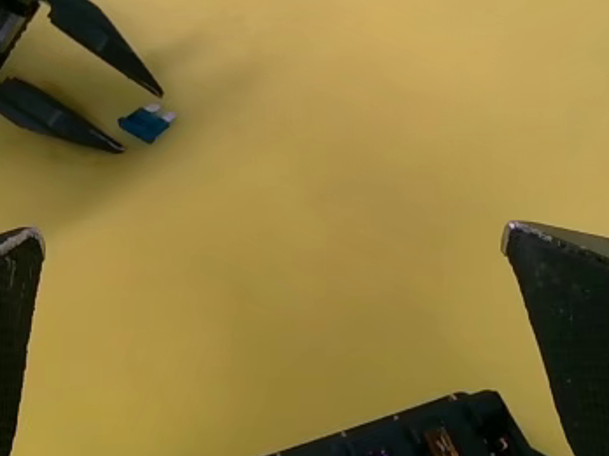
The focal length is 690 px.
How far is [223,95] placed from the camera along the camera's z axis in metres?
0.289

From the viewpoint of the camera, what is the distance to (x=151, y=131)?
0.894 ft

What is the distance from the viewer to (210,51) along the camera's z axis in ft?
1.007

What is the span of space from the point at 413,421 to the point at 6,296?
11.0 centimetres

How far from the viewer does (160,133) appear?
0.275m

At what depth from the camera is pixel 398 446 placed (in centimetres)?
16.3

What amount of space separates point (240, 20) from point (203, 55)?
1.14 inches

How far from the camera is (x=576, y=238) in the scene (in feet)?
0.317

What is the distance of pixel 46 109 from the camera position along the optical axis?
0.255 metres

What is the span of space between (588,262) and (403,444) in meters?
0.089

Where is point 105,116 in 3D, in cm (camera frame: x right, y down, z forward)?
(-8.4, -4.7, 28.0)

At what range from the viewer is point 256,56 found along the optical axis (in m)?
0.303

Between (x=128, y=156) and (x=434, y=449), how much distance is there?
0.166 meters

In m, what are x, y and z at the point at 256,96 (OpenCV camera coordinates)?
(-0.021, -0.056, 0.287)

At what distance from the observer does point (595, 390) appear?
0.088 m

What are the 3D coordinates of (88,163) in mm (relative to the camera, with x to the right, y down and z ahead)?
(-87, -26, 267)
